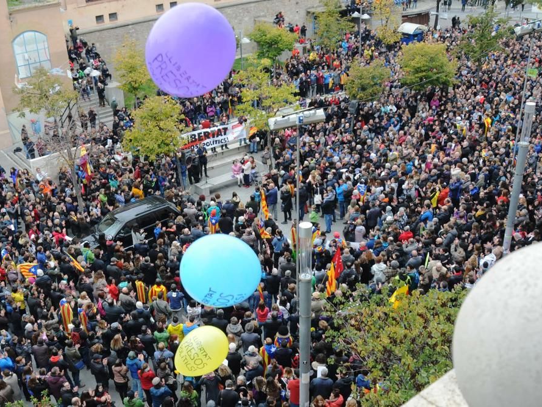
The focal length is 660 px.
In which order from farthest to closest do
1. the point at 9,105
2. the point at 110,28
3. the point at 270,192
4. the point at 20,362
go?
the point at 110,28 → the point at 9,105 → the point at 270,192 → the point at 20,362

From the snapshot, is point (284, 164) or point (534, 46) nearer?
point (284, 164)

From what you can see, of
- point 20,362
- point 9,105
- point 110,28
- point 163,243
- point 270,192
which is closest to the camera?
point 20,362

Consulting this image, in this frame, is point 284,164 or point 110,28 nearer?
point 284,164

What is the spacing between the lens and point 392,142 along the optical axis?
77.2 feet

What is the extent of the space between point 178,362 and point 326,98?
20.1 meters

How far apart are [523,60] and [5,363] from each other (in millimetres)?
26998

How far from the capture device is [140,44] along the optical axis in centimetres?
3684

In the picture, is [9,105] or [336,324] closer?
[336,324]

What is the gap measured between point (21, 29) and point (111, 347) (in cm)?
1973

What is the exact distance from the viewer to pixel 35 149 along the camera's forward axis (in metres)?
25.9

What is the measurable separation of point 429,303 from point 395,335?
98cm

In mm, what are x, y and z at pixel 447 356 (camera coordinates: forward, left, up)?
(9902, -2661, -2311)

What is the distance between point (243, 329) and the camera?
13756 millimetres

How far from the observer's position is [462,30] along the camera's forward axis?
3645 cm

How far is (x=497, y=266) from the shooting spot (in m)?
3.98

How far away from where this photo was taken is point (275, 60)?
35.0 meters

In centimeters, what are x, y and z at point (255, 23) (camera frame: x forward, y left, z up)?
(3962, 95, 1081)

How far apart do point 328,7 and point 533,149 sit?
19523mm

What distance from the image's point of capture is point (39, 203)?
20.4 m

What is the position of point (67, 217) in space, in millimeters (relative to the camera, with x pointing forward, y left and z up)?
(19593, 6014, -414)

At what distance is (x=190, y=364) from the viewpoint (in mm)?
11005

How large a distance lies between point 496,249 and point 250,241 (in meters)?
6.00
